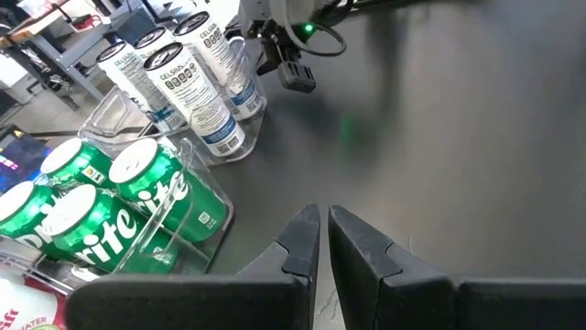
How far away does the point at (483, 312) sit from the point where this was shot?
35 mm
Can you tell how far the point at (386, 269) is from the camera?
61 mm
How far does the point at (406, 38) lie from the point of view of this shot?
473 mm
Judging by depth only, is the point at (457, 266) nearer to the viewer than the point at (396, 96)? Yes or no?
Yes
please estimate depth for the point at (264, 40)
430 mm
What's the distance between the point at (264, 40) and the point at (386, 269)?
427 mm
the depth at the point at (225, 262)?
329 mm
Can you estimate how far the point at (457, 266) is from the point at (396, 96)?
234 mm
